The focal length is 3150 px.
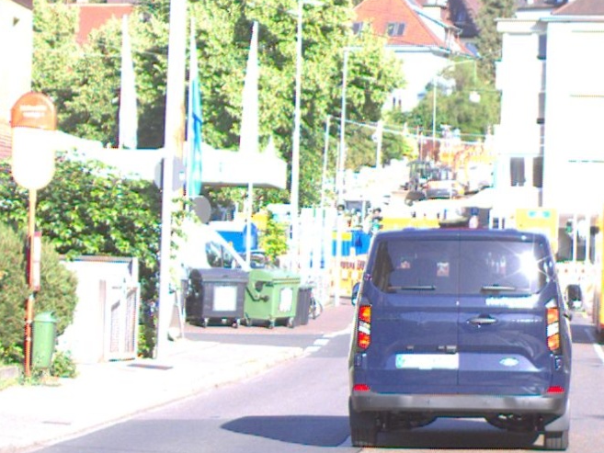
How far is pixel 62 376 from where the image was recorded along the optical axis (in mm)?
39642

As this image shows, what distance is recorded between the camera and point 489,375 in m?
27.1

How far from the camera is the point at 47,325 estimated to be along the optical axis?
39.4 meters

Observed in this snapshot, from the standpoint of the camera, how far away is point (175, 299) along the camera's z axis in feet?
170

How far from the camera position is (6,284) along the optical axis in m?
39.3

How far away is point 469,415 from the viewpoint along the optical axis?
27.1 m
